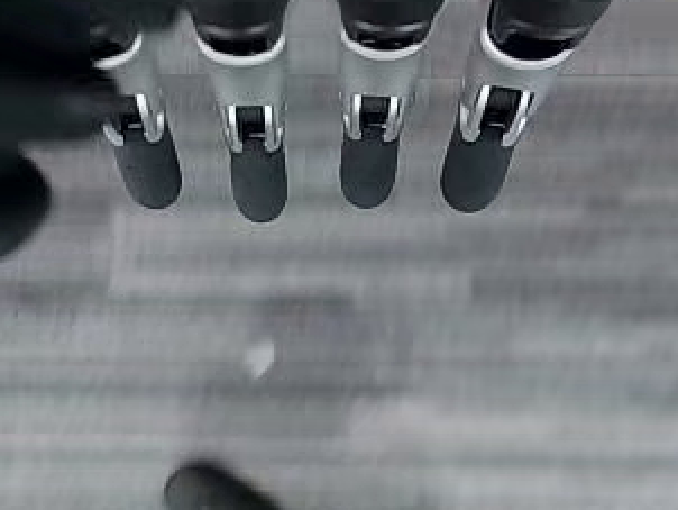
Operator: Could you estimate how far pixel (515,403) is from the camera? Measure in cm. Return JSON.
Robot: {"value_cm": 62}
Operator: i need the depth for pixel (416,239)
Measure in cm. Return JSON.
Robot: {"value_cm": 64}
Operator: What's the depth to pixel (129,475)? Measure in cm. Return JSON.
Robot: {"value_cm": 59}
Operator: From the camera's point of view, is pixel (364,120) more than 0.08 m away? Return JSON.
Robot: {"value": true}
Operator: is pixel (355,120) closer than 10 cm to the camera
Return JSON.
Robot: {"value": false}
